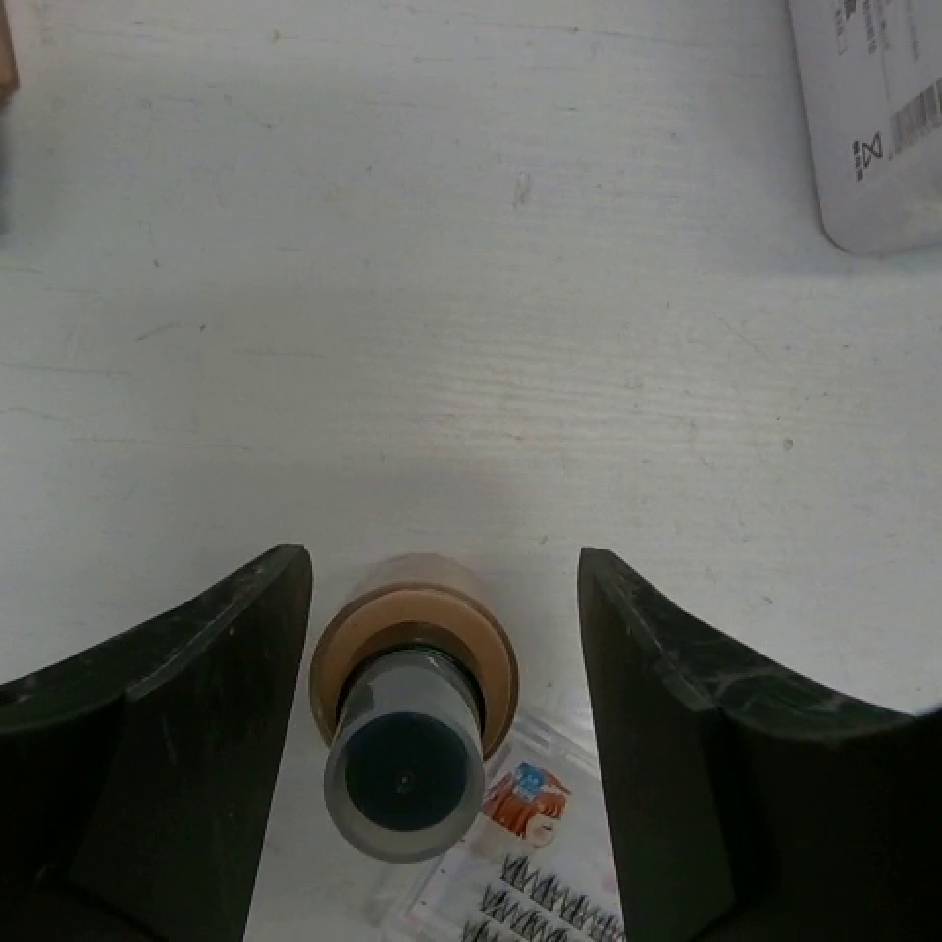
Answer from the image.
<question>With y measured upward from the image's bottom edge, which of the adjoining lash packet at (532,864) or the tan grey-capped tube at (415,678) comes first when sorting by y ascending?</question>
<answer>The adjoining lash packet.</answer>
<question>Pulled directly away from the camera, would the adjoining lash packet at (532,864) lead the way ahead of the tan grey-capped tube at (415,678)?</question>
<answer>Yes.</answer>
